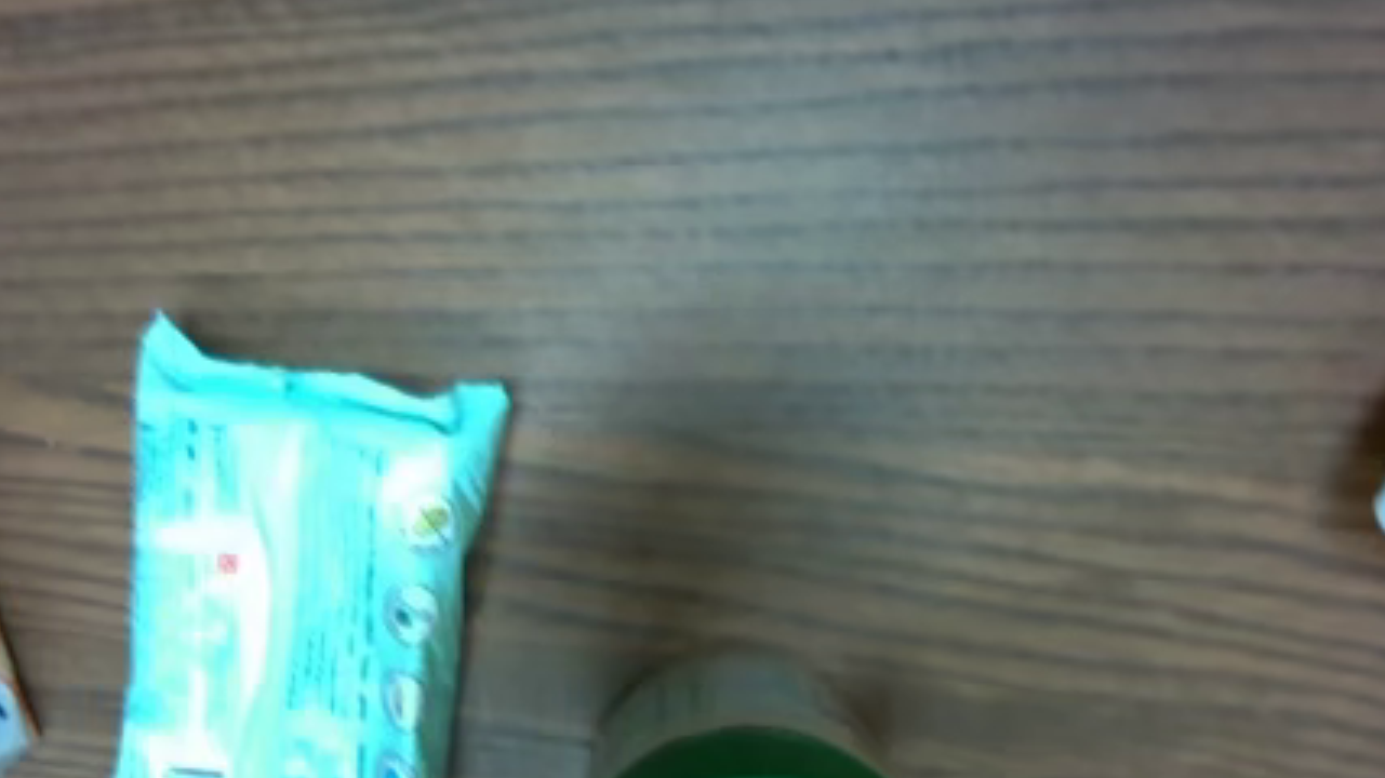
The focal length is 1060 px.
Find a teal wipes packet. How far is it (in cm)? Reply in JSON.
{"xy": [313, 474], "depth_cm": 21.3}
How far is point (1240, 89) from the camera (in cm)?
21.9
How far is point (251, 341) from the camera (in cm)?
23.7
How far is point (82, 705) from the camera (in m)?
0.250
